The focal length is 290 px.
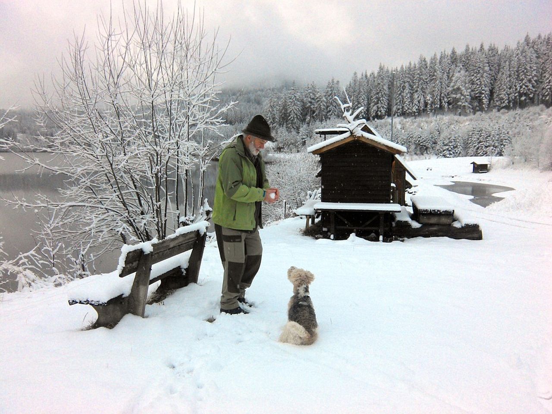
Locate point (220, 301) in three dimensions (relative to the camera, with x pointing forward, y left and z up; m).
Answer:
(3.72, 0.72, -1.22)

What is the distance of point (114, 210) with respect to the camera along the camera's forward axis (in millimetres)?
7246

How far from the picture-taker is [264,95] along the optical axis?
47281 millimetres

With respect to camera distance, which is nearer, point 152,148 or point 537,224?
point 152,148

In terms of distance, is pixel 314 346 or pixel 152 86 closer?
pixel 314 346

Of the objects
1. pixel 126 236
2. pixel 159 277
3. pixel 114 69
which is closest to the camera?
pixel 159 277

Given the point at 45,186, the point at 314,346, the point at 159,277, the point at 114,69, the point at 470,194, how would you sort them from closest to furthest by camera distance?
the point at 314,346 → the point at 159,277 → the point at 114,69 → the point at 45,186 → the point at 470,194

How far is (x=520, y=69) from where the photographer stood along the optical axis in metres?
70.3

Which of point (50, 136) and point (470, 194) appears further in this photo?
point (470, 194)

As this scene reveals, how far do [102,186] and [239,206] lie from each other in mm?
5882

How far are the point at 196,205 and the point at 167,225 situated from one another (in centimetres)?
110

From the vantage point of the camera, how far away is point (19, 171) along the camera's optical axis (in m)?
6.63

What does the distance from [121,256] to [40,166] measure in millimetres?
5522

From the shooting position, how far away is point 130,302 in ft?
10.6

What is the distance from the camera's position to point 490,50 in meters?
78.9

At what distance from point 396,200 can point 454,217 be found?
2.77 m

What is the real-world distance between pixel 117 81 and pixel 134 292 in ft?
17.7

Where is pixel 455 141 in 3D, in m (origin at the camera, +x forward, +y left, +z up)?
(65.00, -40.53, 14.74)

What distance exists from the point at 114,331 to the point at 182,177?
543cm

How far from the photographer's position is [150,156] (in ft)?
22.8

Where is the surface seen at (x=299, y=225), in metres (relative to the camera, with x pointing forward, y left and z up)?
(14.63, -1.22, -0.95)

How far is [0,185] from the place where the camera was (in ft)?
43.6

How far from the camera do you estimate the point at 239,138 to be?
3418mm
